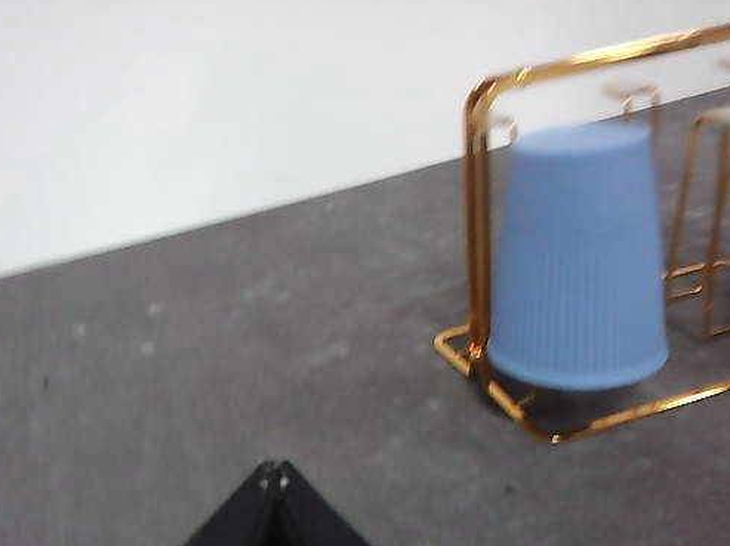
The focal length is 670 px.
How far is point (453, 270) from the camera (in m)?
0.530
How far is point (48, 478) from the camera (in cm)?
37.5
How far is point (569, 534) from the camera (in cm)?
28.4
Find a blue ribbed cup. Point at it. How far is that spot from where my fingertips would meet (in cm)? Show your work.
Where the fingertips would meet: at (274, 484), depth ≈ 13.3 cm
Blue ribbed cup: at (578, 311), depth ≈ 29.3 cm
Ahead = object depth - fingertip depth = 29.3 - 13.3 = 16.0 cm
Right of the fingertips ≈ 13.2 cm
Down from the fingertips ≈ -4.3 cm
Total distance = √(ahead² + right² + down²) = √(16.0² + 13.2² + (-4.3)²) = 21.2 cm
